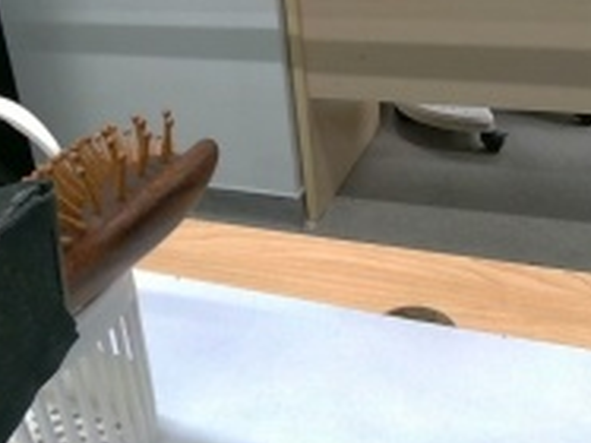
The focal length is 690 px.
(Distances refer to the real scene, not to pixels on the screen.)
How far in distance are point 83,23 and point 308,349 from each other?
1413 millimetres

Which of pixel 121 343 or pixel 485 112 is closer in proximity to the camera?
pixel 121 343

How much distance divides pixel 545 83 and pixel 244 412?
1.147 m

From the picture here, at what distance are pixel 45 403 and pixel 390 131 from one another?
1.858 m

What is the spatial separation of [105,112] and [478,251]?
949mm

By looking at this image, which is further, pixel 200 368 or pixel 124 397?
pixel 200 368

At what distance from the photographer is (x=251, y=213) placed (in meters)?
1.675

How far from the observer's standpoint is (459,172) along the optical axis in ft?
5.854

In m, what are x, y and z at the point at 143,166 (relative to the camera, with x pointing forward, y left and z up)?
(0.222, 0.049, 0.018)

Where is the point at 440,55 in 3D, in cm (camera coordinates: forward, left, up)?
(134.6, -29.2, 33.4)

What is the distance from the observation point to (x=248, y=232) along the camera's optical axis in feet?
1.702

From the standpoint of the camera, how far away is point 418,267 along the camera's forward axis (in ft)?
1.506

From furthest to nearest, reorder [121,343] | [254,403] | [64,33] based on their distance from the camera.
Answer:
[64,33] > [254,403] > [121,343]

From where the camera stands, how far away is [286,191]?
1.632 meters

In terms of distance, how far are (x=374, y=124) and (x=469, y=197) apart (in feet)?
1.461

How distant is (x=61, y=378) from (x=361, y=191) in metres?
1.531

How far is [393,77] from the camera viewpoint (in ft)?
4.633

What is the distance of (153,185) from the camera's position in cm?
20.5

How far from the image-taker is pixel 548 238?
1.490 metres

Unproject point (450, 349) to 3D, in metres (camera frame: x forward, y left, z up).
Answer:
(0.359, -0.080, -0.065)

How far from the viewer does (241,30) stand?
4.757ft

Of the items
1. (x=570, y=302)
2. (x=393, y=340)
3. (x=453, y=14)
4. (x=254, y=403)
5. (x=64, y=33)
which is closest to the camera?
(x=254, y=403)

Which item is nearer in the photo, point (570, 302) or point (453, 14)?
point (570, 302)
